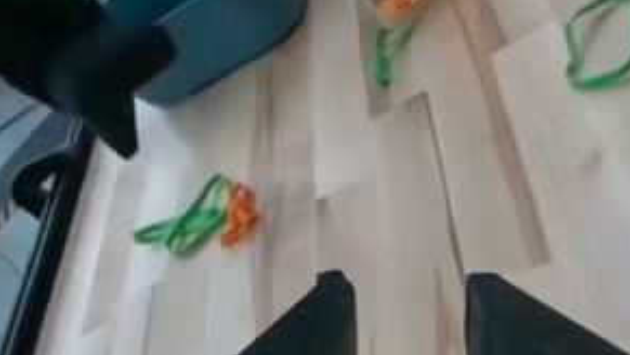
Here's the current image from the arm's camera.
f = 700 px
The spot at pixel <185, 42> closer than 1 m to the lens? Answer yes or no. Yes
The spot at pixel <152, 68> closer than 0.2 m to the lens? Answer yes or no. No
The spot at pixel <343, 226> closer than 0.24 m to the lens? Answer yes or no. No
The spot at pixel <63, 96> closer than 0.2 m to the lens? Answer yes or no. No
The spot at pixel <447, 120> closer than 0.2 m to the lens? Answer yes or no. No
